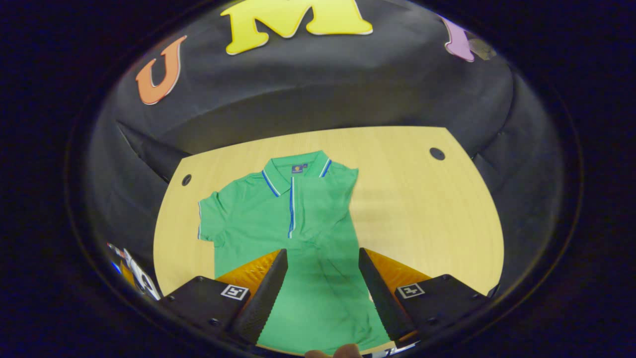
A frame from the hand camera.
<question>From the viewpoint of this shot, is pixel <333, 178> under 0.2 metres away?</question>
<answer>No.</answer>
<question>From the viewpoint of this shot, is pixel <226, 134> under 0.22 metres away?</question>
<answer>No.</answer>
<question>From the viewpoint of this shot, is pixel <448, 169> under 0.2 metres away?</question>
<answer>No.</answer>
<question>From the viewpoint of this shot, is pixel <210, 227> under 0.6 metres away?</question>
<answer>Yes.</answer>
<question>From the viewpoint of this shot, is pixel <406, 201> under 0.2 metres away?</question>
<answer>No.</answer>
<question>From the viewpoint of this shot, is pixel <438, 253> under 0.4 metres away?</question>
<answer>Yes.</answer>
